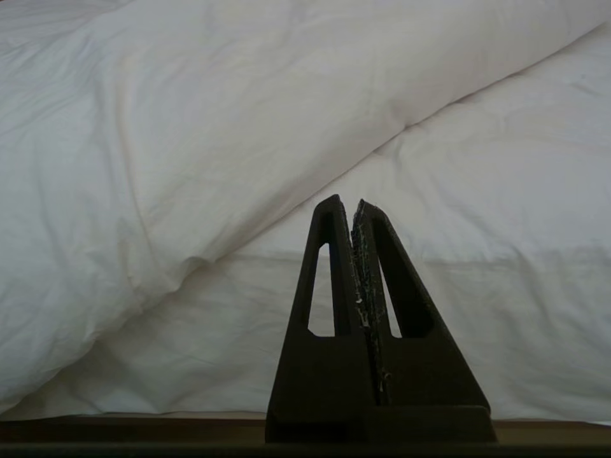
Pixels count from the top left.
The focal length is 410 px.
The camera is separated from the surface at (144, 200) by 31.2 cm.
In the real scene, the surface at (190, 343) and the surface at (569, 163) are separated by 41.3 cm, point to point.
The estimated depth of the surface at (59, 270) from the camera is 30.7 cm.
Of the two, the surface at (252, 146) and the surface at (569, 163), the farther is the surface at (569, 163).
